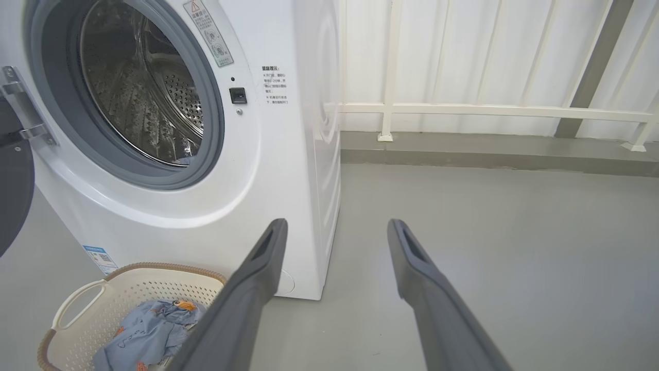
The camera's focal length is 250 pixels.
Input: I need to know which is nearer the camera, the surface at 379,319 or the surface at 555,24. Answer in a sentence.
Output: Between the surface at 379,319 and the surface at 555,24, the one more in the foreground is the surface at 379,319.
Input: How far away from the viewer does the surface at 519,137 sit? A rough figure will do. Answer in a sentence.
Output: The estimated depth of the surface at 519,137 from the camera is 1.22 m.
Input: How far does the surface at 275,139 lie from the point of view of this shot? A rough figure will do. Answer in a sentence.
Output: The surface at 275,139 appears at a camera distance of 0.35 m.
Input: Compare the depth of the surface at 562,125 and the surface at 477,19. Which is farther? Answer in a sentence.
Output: Of the surface at 562,125 and the surface at 477,19, the more remote from the camera is the surface at 562,125.
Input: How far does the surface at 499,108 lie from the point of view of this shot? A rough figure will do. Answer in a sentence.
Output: The surface at 499,108 sits 1.05 m from the camera.
